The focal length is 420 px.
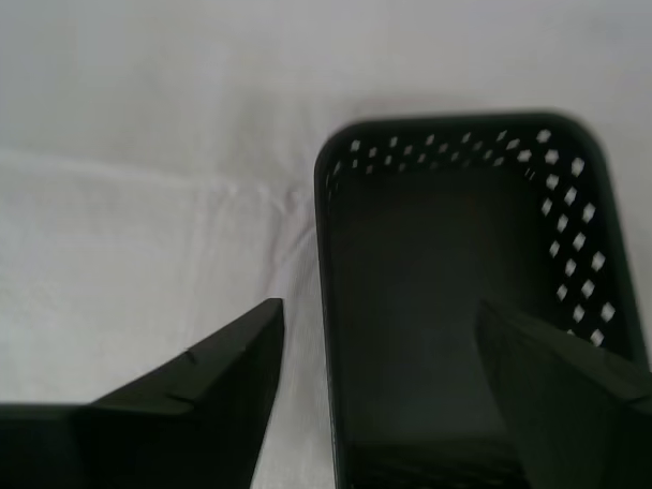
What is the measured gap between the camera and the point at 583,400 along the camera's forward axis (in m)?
0.064

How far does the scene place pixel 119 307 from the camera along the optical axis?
232 mm

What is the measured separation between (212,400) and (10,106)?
0.931 feet

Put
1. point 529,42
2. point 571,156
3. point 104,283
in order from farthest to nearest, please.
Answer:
1. point 529,42
2. point 104,283
3. point 571,156

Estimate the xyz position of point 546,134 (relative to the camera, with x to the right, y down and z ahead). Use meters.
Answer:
(0.110, -0.055, 0.205)

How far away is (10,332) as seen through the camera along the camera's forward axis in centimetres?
22.9

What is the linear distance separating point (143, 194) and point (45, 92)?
93 mm

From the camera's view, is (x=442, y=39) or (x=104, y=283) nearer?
(x=104, y=283)

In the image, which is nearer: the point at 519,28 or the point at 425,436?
the point at 425,436

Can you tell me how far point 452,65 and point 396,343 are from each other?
177mm

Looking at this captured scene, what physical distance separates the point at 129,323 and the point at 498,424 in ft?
0.677

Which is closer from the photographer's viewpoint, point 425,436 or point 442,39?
point 425,436

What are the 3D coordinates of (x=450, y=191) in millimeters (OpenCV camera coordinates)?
(74, -31, 246)

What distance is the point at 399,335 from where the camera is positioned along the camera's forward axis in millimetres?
230

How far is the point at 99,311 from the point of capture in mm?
232

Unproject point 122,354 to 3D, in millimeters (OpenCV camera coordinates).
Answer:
(-109, 59, 227)

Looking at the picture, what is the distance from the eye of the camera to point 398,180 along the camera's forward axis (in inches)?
9.73

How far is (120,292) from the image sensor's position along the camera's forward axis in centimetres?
23.4

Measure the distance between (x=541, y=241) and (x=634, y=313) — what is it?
70 mm

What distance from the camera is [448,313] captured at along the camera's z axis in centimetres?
23.2

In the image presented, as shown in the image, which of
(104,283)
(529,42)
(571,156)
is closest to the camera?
(571,156)

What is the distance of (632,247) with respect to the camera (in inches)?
9.32

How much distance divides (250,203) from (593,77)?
0.757 feet
